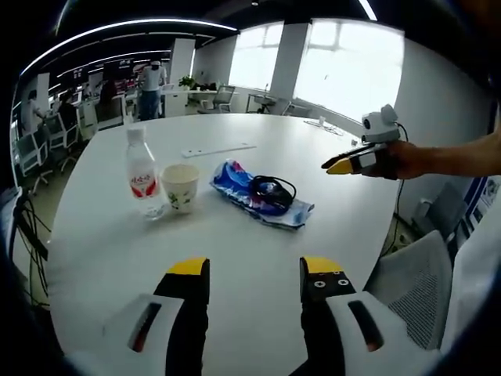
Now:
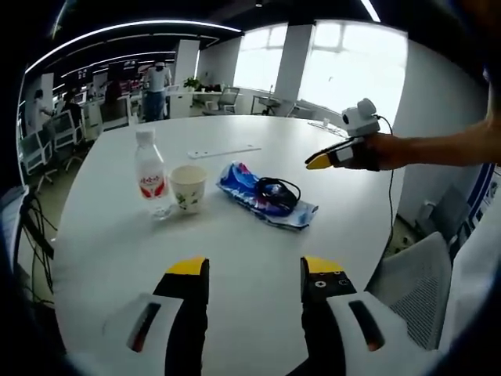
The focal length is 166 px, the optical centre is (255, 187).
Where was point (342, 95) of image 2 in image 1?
[338, 93]
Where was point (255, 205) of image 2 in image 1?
[249, 204]
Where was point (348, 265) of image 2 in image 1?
[346, 264]
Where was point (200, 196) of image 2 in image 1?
[192, 195]
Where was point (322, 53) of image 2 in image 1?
[318, 52]
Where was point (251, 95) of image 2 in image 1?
[246, 93]
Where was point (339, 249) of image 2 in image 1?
[336, 248]
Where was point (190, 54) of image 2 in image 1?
[186, 53]
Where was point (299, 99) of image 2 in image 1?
[294, 97]
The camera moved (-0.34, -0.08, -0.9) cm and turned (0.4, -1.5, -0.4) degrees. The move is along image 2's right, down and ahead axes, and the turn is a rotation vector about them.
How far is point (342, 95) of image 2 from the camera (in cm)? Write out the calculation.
Same point in image 1: (338, 93)
Lens distortion: too large to triangulate
Depth by eye ≈ 206.0 cm
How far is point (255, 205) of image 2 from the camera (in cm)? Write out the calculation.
Same point in image 1: (249, 204)
Lens distortion: small
Corrected for the turn = (249, 204) rotated by (-0.4, 1.5, 0.4) degrees = (253, 205)
Disparity in x = 253 - 255 = -2 px, too small to triangulate
Depth by eye ≈ 34.5 cm
